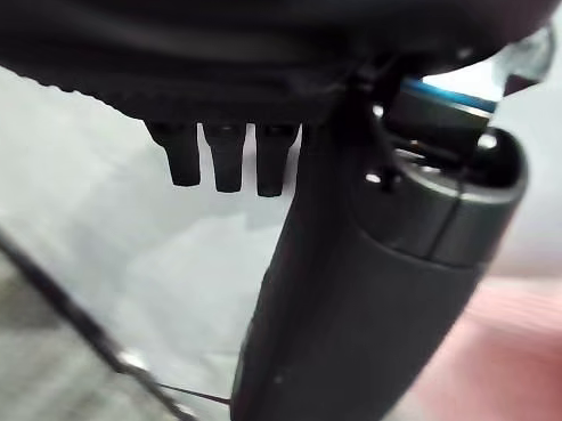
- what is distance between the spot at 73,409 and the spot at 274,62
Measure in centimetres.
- about 73.5 cm
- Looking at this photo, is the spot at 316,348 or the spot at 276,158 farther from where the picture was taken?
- the spot at 276,158
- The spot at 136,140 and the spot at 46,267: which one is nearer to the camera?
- the spot at 136,140
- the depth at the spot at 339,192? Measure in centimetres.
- about 6.6 cm
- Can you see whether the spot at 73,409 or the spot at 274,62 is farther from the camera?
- the spot at 73,409
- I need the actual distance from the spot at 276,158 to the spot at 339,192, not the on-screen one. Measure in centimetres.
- about 5.4 cm
